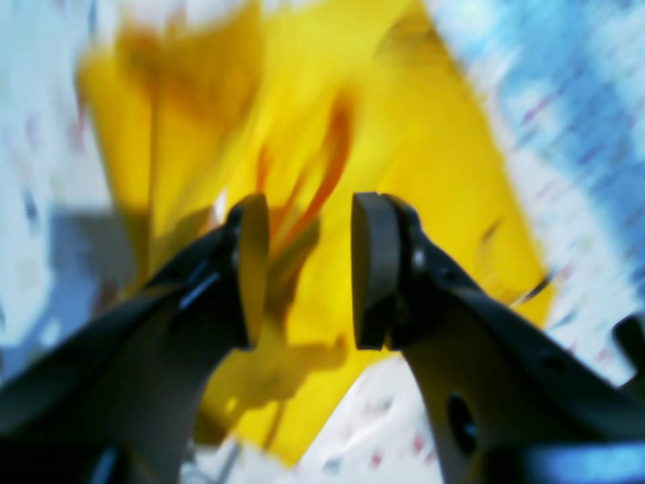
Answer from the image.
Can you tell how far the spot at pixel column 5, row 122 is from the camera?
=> 181 millimetres
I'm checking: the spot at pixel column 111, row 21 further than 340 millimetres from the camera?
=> no
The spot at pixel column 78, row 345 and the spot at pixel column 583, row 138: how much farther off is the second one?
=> 196 millimetres
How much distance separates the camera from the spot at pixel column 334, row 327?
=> 203 millimetres
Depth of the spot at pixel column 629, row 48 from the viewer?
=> 281 millimetres
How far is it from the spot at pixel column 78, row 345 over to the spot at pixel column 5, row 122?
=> 184 millimetres
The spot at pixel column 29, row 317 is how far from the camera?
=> 176 millimetres
